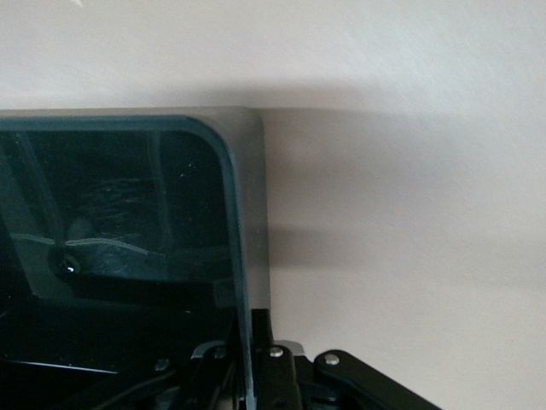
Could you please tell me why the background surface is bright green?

It isn't green; it's a pale off-white.

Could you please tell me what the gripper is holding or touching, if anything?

Apparently the edge of a dark, see-through container

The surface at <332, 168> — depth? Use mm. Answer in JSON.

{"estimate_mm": 219}

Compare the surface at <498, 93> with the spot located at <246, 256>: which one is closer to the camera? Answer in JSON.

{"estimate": "spot located at <246, 256>"}

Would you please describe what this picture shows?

A dark, glossy, see-through container with a rounded corner sits at the left against a pale surface, with black gripper parts at the bottom and a soft shadow to the right.

